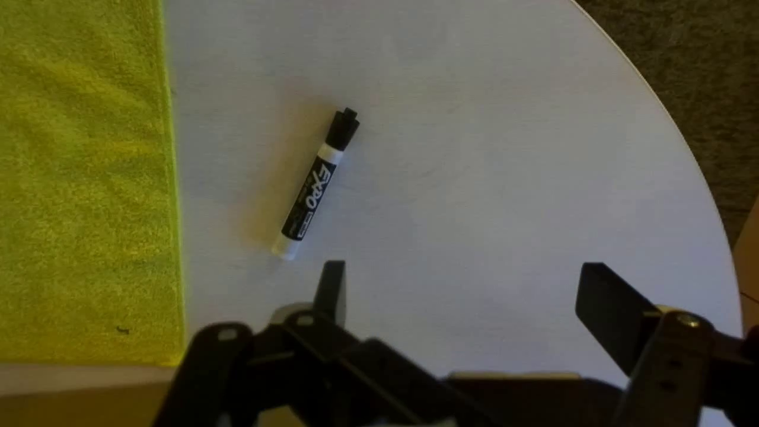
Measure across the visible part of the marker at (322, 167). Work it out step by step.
Real span ≈ 12.8 cm
Opposite edges: (280, 256), (351, 109)
Span in the image = √((351 - 280)² + (256 - 109)²) = 163 px
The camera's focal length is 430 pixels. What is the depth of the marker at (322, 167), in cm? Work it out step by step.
Depth = focal length × real span / span in the image = 430 × 12.8 / 163 = 33.8 cm
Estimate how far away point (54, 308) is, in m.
0.334
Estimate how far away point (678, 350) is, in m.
0.095
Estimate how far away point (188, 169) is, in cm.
31.0
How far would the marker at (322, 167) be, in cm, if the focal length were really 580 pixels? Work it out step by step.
Depth = focal length × real span / span in the image = 580 × 12.8 / 163 = 45.5 cm
